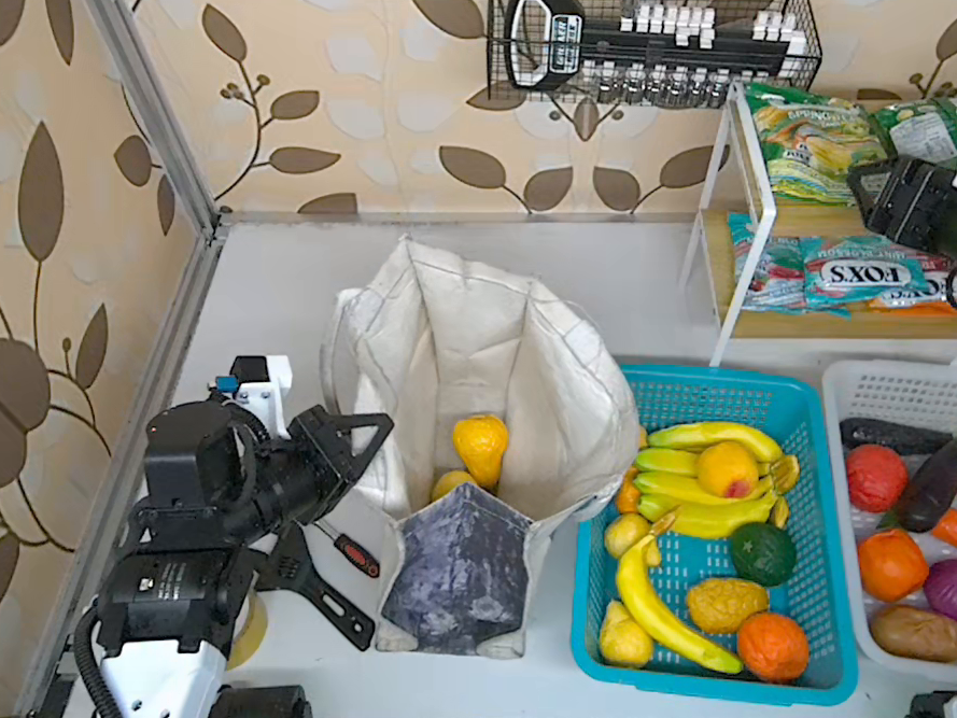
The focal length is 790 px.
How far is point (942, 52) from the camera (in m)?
1.04
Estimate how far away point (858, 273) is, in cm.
88.2
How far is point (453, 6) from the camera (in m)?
0.99
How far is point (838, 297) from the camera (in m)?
0.88
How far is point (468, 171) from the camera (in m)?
1.20
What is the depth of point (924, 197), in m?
0.61
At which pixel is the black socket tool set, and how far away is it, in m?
(656, 56), 0.848 m
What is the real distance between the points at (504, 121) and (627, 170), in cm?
20.6
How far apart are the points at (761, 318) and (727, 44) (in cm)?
29.7
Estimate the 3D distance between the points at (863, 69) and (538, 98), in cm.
44.2
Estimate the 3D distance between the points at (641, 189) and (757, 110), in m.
0.40
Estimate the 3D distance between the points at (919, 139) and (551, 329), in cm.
42.0
